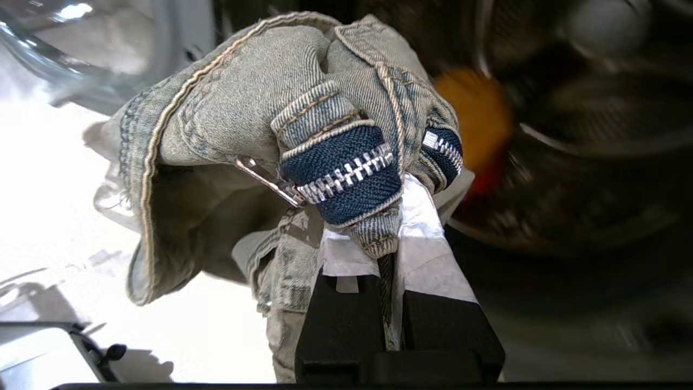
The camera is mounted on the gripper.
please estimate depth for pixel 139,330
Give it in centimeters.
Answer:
68.5 cm.
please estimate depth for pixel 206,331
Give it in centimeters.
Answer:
70.4 cm.
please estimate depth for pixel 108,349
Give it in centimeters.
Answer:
65.1 cm.
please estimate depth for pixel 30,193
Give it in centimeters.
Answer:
78.6 cm.
